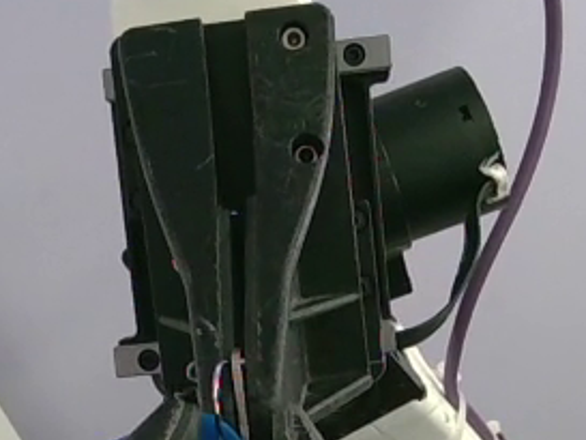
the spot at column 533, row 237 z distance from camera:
33 inches.
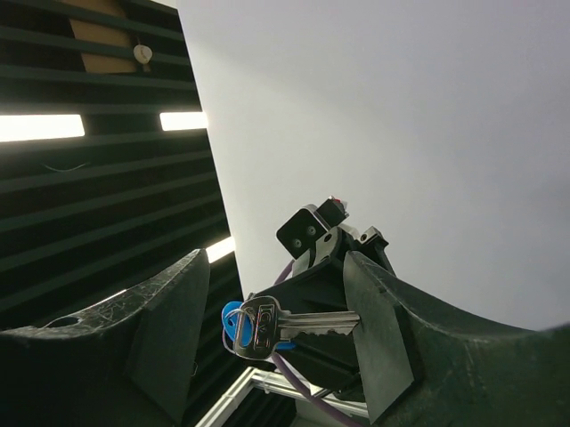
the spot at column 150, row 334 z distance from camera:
3 inches.
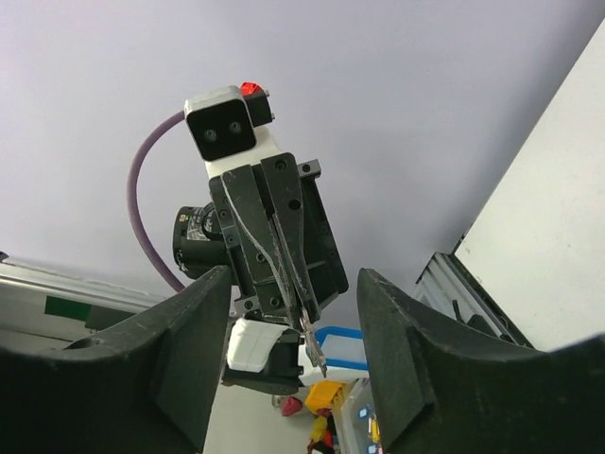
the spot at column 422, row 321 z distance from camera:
3 inches.
